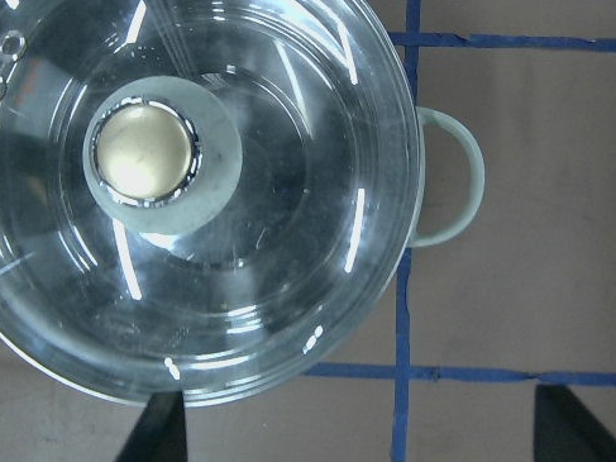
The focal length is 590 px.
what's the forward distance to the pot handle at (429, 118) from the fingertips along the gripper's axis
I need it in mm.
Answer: That'd be 172 millimeters.
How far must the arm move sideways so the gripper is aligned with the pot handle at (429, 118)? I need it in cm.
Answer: Approximately 5.2 centimeters to the right.
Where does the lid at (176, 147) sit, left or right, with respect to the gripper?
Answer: Left, as far as I can tell.
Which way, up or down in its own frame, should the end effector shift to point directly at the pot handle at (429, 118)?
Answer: You'd move up.
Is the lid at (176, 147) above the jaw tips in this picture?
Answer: Yes.
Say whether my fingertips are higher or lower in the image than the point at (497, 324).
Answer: In the image, the fingertips appear lower than the point at (497, 324).
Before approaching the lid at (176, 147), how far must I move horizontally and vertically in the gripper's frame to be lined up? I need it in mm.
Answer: Move 67 millimeters to the left and 65 millimeters up.
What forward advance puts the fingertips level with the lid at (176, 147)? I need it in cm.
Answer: 8.3 centimeters more.
